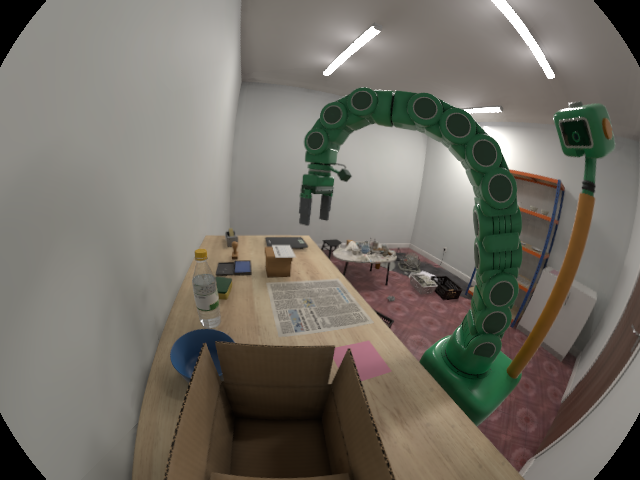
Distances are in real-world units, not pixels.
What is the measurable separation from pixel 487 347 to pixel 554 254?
8.947ft

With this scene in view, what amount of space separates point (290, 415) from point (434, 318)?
226.0cm

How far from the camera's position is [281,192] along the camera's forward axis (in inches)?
126.74

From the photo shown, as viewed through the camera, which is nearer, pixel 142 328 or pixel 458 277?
pixel 142 328

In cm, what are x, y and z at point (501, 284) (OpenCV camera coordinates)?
(41.9, 10.3, 37.8)

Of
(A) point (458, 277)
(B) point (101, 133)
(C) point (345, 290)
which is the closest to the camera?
(B) point (101, 133)

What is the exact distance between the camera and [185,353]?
375 mm

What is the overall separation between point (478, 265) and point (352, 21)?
6.122 ft

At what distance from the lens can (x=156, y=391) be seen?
28.2 centimetres

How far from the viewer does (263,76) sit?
2317 mm

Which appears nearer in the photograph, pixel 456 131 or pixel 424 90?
pixel 456 131

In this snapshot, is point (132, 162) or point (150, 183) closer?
point (132, 162)

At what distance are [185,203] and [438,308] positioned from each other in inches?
103.60

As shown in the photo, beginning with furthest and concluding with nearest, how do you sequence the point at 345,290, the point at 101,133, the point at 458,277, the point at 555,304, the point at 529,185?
the point at 458,277 → the point at 529,185 → the point at 345,290 → the point at 555,304 → the point at 101,133

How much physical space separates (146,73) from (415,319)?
8.337 ft

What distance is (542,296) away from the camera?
4.834 feet

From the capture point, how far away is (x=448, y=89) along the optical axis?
6.129ft

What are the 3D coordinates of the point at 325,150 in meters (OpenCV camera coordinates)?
(0.014, -0.228, 0.527)

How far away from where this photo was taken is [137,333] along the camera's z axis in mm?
318

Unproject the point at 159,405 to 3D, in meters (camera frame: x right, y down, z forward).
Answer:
(-0.311, 0.321, 0.255)

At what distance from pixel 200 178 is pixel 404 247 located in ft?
13.592

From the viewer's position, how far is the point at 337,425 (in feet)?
0.717

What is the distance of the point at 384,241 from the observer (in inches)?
162.83
